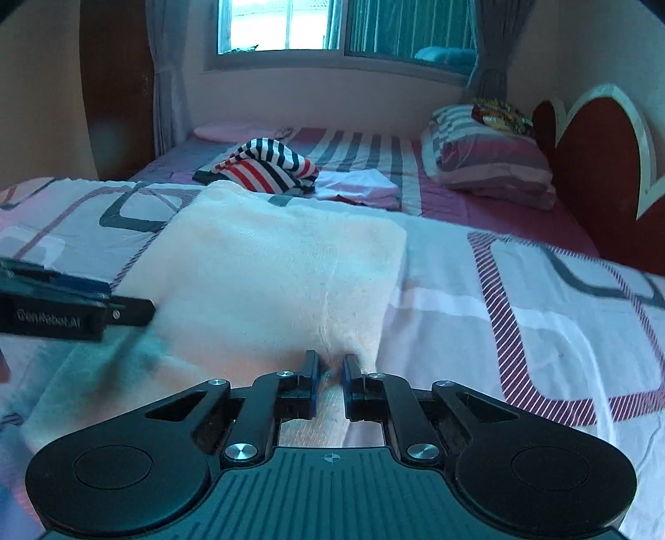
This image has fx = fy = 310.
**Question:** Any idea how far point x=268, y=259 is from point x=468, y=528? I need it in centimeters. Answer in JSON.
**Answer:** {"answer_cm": 17.2}

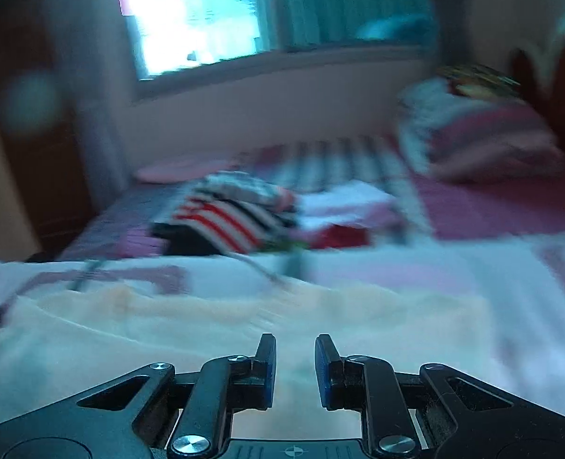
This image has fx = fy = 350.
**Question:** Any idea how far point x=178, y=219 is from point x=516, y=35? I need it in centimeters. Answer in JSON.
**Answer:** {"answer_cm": 169.6}

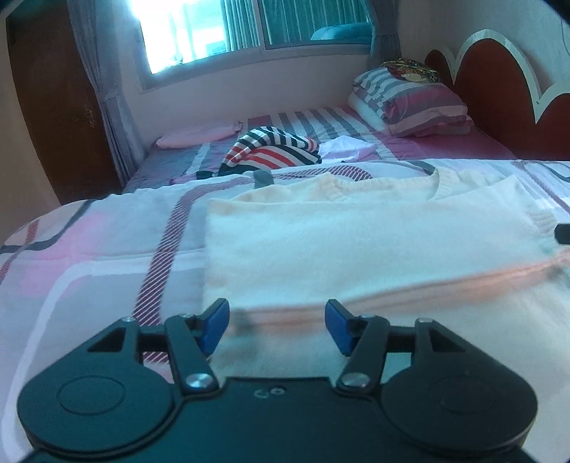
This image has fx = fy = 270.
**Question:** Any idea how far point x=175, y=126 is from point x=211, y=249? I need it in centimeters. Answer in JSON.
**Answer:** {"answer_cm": 167.9}

